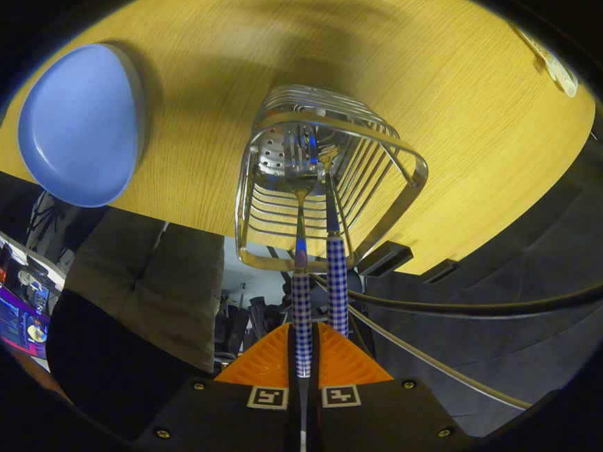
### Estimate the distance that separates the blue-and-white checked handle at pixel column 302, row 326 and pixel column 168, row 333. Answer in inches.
Roughly 12.4 in.

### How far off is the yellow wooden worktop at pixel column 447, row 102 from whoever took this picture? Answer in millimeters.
Roughly 141 mm.

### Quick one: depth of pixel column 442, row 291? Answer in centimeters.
Roughly 75.9 cm.

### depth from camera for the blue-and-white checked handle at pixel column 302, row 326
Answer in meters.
Roughly 0.121 m.

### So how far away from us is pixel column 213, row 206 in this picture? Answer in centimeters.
Roughly 24.0 cm.

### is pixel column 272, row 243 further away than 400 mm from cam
No.

